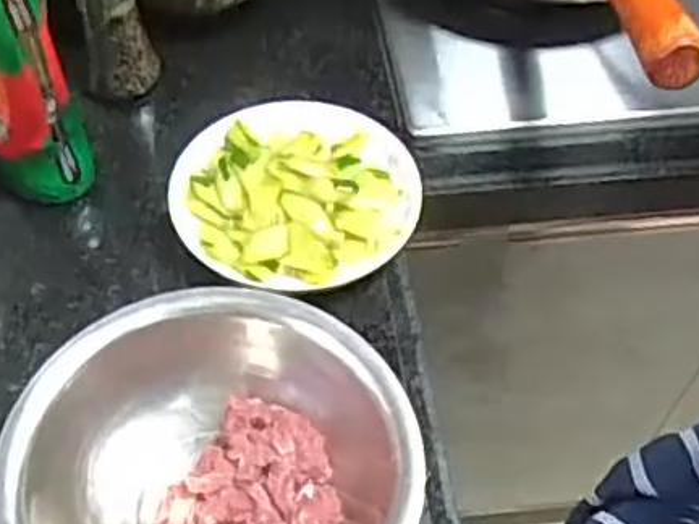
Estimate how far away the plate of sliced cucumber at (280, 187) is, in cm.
67.6
